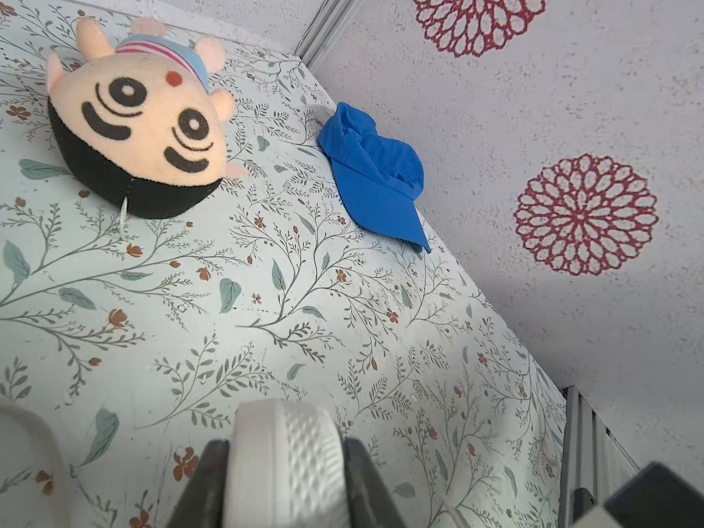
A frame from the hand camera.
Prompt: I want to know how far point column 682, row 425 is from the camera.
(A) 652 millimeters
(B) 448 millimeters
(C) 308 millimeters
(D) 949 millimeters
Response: A

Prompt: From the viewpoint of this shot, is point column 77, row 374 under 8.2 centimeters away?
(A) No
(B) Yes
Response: A

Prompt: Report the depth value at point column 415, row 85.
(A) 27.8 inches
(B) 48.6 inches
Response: A

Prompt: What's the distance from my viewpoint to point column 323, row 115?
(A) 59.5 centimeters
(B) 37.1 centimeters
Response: A

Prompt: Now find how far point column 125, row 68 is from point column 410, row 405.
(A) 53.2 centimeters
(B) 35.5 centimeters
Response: B

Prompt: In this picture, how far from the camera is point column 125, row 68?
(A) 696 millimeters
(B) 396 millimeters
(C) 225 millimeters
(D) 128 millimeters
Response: C

